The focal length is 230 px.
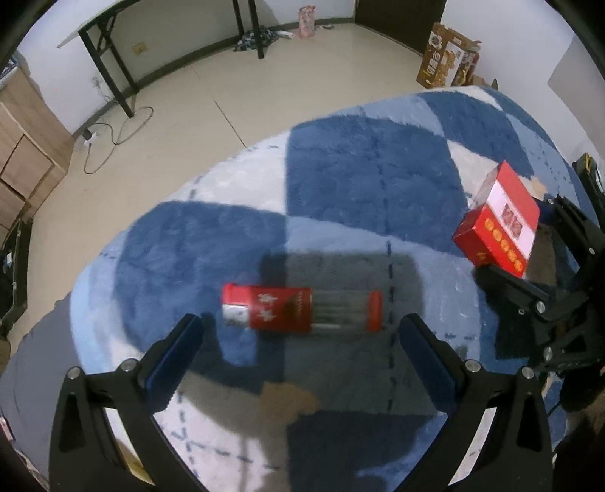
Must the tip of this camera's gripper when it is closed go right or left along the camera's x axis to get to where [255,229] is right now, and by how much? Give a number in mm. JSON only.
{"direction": "left", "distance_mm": 24}

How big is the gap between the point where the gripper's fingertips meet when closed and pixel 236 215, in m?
0.067

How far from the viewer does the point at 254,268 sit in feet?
0.403

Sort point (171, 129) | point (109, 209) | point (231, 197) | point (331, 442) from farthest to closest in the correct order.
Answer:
point (171, 129) > point (109, 209) > point (231, 197) > point (331, 442)

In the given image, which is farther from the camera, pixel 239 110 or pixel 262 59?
pixel 262 59

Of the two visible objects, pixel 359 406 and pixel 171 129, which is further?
pixel 171 129

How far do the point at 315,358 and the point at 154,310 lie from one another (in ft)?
0.315

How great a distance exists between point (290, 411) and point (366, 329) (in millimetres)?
60

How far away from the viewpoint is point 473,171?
0.447 ft

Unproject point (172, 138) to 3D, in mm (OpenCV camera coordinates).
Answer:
(-535, -485, 799)

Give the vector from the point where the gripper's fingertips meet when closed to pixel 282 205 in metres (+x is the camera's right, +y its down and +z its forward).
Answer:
(-0.009, -0.062, 0.002)

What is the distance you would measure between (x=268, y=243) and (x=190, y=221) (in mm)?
53

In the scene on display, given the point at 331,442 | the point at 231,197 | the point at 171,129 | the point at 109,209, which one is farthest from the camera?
the point at 171,129

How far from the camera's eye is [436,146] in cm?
14.3

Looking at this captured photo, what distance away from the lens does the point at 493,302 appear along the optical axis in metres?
0.107

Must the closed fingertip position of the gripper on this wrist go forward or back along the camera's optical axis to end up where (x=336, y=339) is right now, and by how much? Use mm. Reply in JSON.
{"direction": "back", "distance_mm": 21}

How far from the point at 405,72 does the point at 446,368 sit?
59.38 inches

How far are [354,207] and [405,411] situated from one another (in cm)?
12.4

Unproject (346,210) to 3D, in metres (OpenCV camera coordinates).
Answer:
(0.028, -0.024, 0.130)

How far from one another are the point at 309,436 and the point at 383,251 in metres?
0.112

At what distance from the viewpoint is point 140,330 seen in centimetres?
10.9

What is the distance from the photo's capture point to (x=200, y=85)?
0.936 m

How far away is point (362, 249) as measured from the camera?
0.123 meters

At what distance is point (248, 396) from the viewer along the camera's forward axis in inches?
4.10

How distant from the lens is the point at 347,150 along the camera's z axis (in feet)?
0.467

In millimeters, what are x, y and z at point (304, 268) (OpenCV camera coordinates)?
(3, 9, 122)

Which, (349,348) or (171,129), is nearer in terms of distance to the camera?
(349,348)
